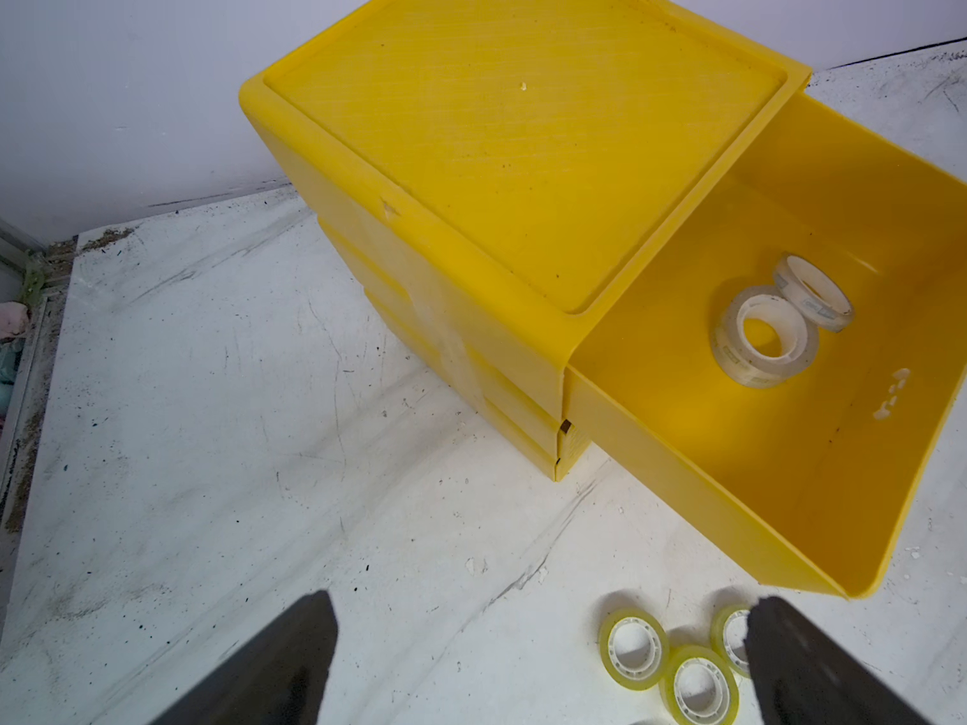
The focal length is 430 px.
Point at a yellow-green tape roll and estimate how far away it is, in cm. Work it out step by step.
Pixel: (634, 649)
Endpoints: (601, 656), (667, 642)
Size in the image = √((667 - 601)² + (656 - 642)²) = 67 px
Actual size ≈ 4.6 cm
Distance = focal length × actual size / size in the image = 430 × 4.6 / 67 = 29.5 cm
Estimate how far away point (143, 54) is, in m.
0.360
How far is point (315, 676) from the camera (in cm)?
8.7
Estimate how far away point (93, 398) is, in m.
0.389
